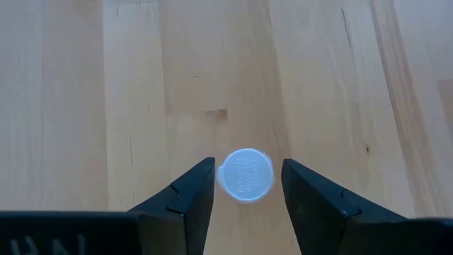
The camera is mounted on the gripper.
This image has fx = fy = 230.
How far must I push the gripper forward so the fingertips line up with the pale cap seen at (245, 174) (centimeters)? Answer in JSON. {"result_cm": 0.9}
I'm trying to aim at the pale cap seen at (245, 174) — tell me the sideways and up/down shift. (in centimeters) Answer in JSON. Count right and down as positive. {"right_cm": -0.1, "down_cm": 0.8}
